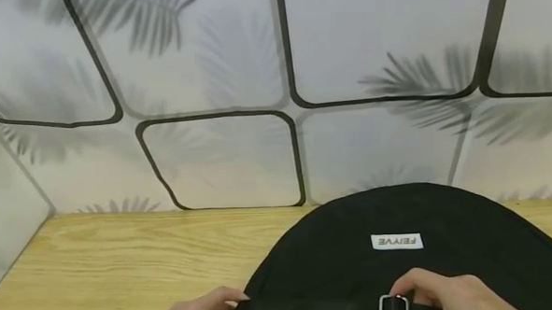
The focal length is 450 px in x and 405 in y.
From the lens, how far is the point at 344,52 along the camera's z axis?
461 mm

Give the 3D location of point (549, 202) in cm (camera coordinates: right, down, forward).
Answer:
(35.5, 7.0, 58.6)

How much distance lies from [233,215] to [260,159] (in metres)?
0.12

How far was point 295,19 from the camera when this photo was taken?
1.446ft

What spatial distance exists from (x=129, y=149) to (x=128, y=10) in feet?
0.65

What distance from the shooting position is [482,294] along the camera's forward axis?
34.2 cm

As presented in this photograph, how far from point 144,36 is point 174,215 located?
307mm

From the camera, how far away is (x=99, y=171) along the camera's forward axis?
1.993 feet

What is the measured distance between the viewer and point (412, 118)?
51.7 centimetres

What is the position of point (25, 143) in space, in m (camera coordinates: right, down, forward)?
(-0.327, -0.016, 0.583)

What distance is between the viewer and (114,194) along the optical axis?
64.1 cm

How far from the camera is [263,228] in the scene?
24.05 inches

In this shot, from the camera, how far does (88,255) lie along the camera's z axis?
60.3 cm

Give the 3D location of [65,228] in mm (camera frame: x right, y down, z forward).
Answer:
(-316, 123, 659)

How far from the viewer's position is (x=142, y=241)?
61.7 cm

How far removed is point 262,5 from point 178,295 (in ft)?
1.22

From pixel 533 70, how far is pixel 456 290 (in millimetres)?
266
